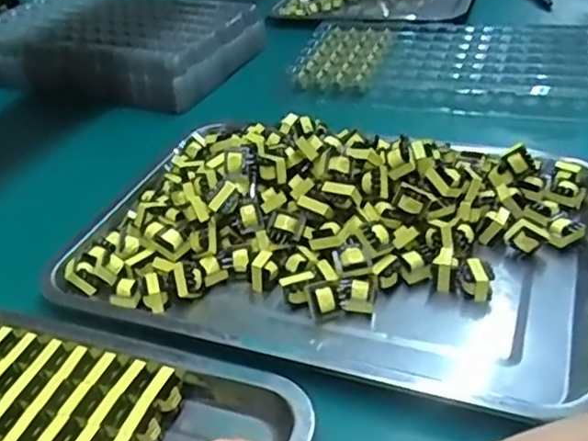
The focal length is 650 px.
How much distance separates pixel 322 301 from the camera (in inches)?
17.53

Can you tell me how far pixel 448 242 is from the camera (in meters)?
0.47

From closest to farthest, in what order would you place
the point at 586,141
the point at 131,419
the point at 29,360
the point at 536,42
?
the point at 131,419
the point at 29,360
the point at 586,141
the point at 536,42

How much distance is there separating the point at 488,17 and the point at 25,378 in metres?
0.93

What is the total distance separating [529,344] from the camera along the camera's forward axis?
1.382 feet

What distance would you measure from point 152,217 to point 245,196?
0.08 metres

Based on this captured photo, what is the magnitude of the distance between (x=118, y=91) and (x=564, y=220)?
51.9 cm

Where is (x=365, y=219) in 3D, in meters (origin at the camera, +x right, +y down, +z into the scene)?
(0.053, -0.001, 0.493)

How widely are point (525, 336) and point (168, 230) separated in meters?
0.26

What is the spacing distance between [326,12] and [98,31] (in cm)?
36.5

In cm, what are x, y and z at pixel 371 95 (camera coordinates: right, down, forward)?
(8.6, -14.0, 73.4)

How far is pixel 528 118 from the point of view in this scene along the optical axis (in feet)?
2.19

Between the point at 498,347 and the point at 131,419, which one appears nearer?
the point at 131,419

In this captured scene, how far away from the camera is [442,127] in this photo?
0.71 m

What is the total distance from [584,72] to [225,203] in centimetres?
44.0

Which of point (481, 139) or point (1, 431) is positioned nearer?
point (1, 431)

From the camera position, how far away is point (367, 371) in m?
0.39

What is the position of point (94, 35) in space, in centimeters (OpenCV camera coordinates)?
(-24.7, -22.9, 79.6)

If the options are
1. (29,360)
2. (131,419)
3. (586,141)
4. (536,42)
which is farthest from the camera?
(536,42)

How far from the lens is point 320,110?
76.7 cm

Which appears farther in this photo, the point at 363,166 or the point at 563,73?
the point at 563,73

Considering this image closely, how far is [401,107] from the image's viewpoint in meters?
0.72

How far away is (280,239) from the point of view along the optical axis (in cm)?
49.2
